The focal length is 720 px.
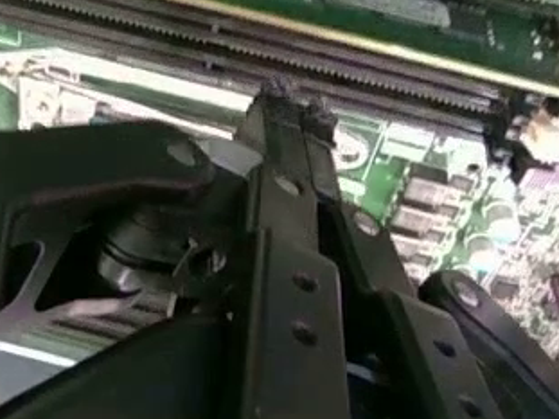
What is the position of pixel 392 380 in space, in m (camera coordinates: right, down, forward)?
(0.014, 0.021, 0.092)

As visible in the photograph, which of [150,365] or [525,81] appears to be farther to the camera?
[525,81]

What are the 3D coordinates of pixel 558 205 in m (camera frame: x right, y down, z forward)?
(0.074, -0.001, 0.195)

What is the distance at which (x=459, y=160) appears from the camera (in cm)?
18.9

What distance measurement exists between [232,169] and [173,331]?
0.046 m

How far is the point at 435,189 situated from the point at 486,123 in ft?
0.074

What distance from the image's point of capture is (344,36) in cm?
13.1

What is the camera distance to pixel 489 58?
0.137 meters

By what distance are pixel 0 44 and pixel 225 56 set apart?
0.060 m

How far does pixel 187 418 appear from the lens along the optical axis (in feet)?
0.239

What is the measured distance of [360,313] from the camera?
10.5cm

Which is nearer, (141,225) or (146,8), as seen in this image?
(141,225)

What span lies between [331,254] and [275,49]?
0.067 metres

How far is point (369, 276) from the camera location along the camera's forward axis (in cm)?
11.0

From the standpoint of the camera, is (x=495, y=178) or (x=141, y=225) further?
(x=495, y=178)

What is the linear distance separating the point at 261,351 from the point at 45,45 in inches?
5.10

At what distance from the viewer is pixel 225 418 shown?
0.070m

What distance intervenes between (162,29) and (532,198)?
10.7 centimetres

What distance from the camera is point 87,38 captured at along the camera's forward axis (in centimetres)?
17.1

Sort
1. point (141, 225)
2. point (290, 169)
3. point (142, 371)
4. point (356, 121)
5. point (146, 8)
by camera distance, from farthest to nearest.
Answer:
point (356, 121) → point (146, 8) → point (290, 169) → point (141, 225) → point (142, 371)

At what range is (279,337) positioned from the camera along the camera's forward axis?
0.079 m

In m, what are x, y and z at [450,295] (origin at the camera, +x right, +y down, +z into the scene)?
(0.028, 0.014, 0.120)

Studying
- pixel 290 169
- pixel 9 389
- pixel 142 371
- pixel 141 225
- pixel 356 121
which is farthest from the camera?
pixel 9 389
